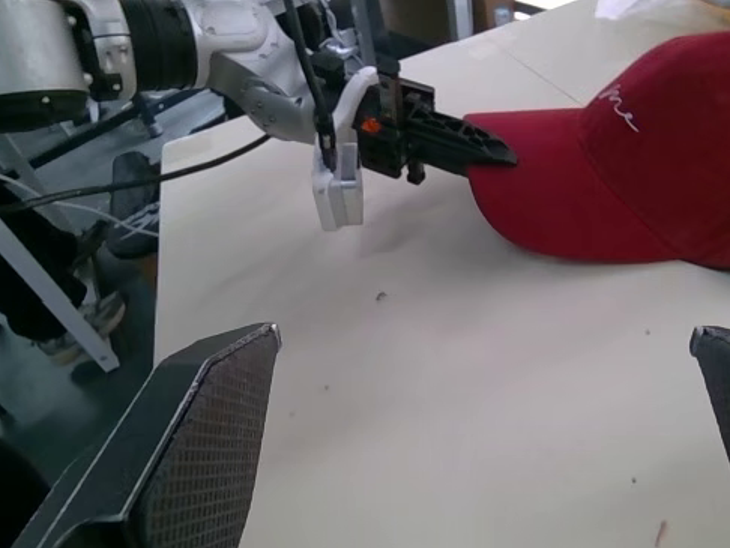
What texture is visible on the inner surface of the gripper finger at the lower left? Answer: It has a fine, grid-like texture.
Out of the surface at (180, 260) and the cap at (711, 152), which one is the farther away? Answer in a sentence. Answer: The surface at (180, 260) is farther.
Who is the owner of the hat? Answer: The photo cannot tell this.
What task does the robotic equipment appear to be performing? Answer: A robotic arm appears to be gripping or moving a red cap on a table.
